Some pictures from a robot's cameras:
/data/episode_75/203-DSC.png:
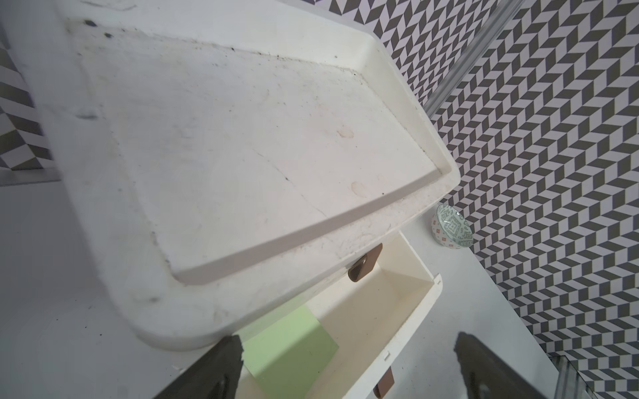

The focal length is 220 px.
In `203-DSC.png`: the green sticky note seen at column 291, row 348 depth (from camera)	8.9 inches
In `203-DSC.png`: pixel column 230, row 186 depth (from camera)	4.6 inches
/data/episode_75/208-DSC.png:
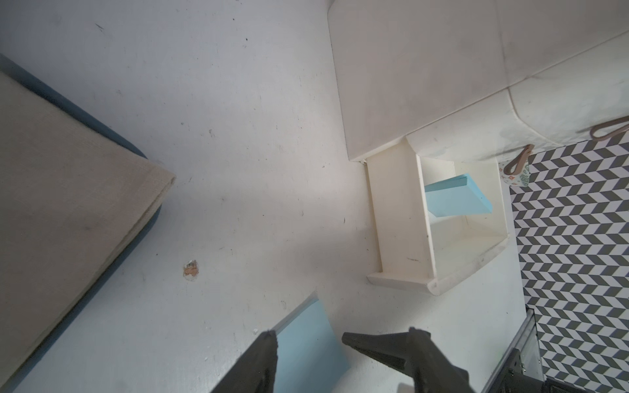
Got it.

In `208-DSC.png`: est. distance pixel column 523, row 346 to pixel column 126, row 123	34.2 inches
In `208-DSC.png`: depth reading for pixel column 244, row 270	7.0 inches
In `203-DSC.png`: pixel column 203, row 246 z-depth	3.7 inches
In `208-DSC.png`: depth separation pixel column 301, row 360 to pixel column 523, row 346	15.1 inches
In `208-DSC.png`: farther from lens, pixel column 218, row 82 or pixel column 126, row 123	Pixel column 218, row 82
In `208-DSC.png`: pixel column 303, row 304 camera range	8.1 inches
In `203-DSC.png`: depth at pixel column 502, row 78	21.7 inches
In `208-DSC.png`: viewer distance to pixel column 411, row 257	9.0 inches
